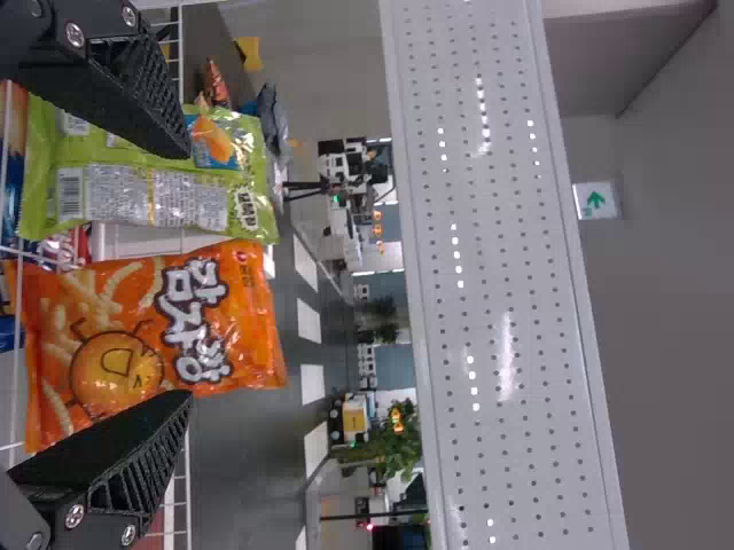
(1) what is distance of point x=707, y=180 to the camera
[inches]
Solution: 81.4 inches
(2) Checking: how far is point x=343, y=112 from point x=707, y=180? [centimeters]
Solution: 176.7 centimeters
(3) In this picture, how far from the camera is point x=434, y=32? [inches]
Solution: 20.8 inches
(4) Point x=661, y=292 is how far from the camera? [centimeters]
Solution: 236.9 centimeters
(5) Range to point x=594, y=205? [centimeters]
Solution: 268.9 centimeters
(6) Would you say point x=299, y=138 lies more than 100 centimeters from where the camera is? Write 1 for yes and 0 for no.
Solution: 1
